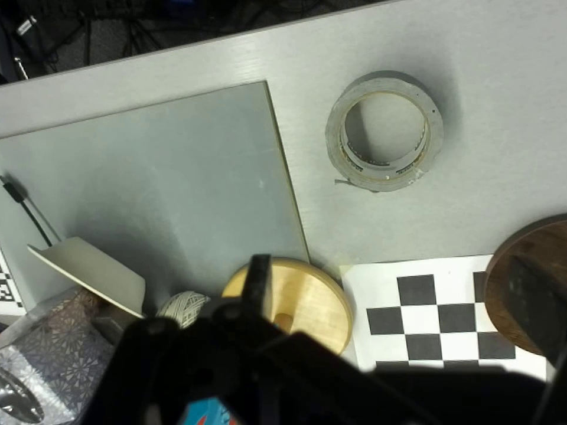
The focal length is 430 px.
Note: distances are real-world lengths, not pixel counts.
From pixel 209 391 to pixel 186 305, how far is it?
40.6 centimetres

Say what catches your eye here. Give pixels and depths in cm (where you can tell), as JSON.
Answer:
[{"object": "peg", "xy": [284, 321]}, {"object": "grey board", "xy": [159, 195], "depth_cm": 50.6}, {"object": "patterned box", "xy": [51, 354], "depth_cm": 49.5}]

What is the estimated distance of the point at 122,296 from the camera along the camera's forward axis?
46.3 centimetres

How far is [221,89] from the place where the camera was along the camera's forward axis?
0.44 metres

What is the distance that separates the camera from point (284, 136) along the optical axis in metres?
0.44

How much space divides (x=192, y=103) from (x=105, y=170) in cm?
14.2

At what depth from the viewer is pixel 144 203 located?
515 mm

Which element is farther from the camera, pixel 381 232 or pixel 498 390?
pixel 381 232

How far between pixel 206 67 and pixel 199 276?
0.25m

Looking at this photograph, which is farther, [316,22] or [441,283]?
[441,283]

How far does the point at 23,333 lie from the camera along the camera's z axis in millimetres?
484

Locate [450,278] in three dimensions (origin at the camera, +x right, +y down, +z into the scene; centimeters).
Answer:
(18.4, 7.3, 46.7)

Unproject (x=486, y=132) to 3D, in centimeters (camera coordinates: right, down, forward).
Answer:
(18.9, -7.4, 39.5)

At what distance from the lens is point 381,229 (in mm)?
462

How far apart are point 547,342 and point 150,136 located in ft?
1.41

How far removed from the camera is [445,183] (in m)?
0.42

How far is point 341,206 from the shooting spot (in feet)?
1.52

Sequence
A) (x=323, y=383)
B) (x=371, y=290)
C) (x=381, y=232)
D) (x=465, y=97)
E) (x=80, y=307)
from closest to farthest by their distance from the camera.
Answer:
1. (x=323, y=383)
2. (x=465, y=97)
3. (x=381, y=232)
4. (x=371, y=290)
5. (x=80, y=307)
